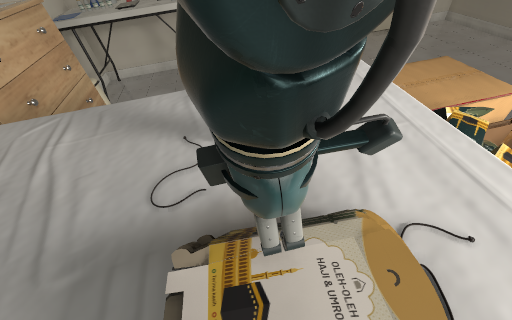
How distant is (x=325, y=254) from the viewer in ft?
0.857

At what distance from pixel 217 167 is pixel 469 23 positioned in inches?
157.50

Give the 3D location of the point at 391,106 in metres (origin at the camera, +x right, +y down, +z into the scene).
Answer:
(0.323, -0.128, 0.551)

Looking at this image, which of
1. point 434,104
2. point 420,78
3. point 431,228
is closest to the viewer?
point 431,228

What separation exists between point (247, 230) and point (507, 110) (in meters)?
1.337

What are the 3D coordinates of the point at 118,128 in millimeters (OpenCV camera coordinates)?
(-363, -83, 610)

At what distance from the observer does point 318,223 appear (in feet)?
0.972

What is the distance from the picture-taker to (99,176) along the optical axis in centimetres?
48.5

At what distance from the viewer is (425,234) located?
327mm

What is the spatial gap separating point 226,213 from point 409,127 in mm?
421

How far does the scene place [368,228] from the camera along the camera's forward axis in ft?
0.913

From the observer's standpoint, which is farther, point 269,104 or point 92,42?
point 92,42

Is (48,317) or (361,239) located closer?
(361,239)

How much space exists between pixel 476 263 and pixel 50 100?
1.667 m

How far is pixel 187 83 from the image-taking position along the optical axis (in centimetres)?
8.1

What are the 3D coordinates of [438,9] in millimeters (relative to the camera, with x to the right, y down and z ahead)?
(2325, -1917, 2942)

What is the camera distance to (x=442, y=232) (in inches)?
12.86

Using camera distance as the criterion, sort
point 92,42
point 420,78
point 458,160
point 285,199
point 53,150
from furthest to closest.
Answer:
point 92,42, point 420,78, point 53,150, point 458,160, point 285,199

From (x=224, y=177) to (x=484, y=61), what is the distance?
307.8cm

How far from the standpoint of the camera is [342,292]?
23.3cm

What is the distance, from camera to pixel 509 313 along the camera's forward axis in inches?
10.07

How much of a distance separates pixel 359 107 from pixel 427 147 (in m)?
0.488
